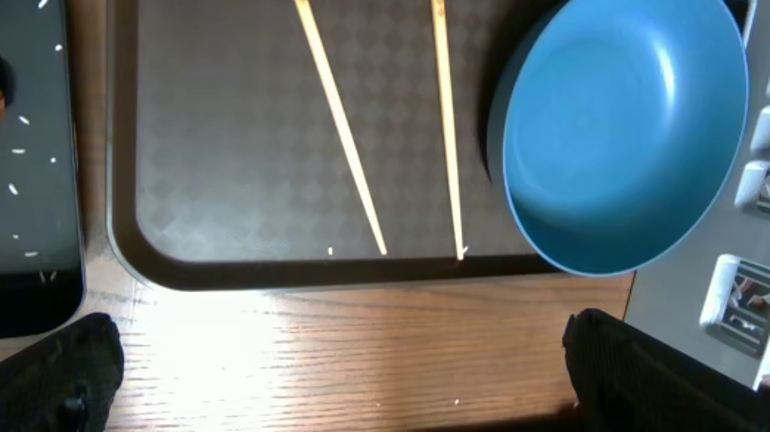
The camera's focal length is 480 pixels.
**How far must I translate sideways so my jaws align with the round blue plate seen at x=623, y=131? Reply in plain English.**
0.215 m to the right.

**How far must the end effector move forward until its tips are level with the round blue plate seen at x=623, y=131? Reply in plain English.**
0.267 m forward.

